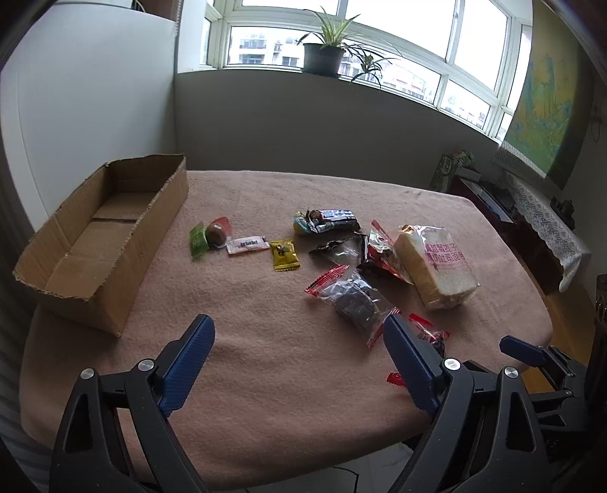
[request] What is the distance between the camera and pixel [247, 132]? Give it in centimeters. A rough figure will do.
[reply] Approx. 72 cm.
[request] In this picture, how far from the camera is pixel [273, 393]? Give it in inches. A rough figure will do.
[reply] Approx. 6 in.
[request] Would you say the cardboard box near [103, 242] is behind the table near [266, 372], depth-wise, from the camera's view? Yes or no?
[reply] Yes.
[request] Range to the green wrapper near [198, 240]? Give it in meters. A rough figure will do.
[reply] Approx. 0.25 m.
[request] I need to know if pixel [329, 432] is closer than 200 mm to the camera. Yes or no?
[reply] Yes.
